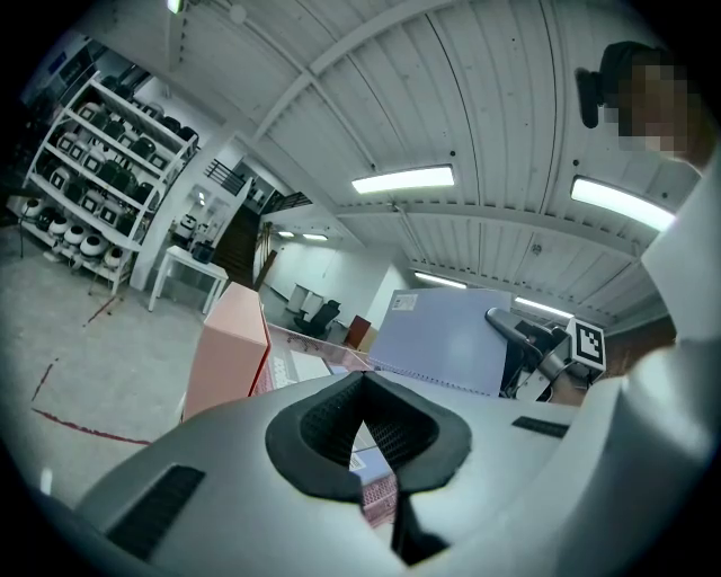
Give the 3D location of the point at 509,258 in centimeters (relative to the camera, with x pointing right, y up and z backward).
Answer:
(245.0, 48.4, -226.0)

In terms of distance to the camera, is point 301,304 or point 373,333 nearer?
point 373,333

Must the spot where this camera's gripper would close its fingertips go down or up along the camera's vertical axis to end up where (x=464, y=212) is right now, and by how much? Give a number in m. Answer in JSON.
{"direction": "up", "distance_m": 0.992}

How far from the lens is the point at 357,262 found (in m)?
4.163

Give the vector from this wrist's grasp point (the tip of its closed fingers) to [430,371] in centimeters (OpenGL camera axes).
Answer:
(10.4, -8.1, -13.7)

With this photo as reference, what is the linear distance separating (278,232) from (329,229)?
1939mm

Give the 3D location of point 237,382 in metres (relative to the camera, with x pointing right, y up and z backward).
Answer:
(-0.115, -0.088, -0.126)

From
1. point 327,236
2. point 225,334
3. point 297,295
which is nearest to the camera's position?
point 225,334

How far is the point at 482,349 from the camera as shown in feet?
0.706

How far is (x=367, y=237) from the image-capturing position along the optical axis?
409.4 cm

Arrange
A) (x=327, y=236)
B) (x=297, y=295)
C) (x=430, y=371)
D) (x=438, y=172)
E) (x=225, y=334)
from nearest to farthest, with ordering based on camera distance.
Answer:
(x=225, y=334) < (x=430, y=371) < (x=438, y=172) < (x=297, y=295) < (x=327, y=236)

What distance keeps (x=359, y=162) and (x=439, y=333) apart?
247.4cm

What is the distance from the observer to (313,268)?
16.039ft

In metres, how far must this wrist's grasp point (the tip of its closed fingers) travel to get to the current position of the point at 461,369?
0.193

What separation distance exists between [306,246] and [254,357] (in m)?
5.742

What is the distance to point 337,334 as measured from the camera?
3331 millimetres

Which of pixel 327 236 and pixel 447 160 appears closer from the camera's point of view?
pixel 447 160

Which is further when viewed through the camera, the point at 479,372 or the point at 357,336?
the point at 357,336

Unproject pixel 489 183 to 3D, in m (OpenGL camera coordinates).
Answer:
(1.373, 1.123, -1.392)

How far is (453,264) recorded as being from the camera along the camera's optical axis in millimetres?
3408

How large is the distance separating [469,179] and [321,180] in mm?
2356

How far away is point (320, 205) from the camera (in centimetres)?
308.6

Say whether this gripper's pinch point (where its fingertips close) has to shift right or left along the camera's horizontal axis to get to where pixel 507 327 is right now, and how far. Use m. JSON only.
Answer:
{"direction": "right", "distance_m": 0.201}

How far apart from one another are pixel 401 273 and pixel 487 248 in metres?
2.041

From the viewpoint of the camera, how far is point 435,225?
257.4 centimetres

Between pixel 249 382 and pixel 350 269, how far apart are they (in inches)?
161.37

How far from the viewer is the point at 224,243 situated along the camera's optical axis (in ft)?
13.851
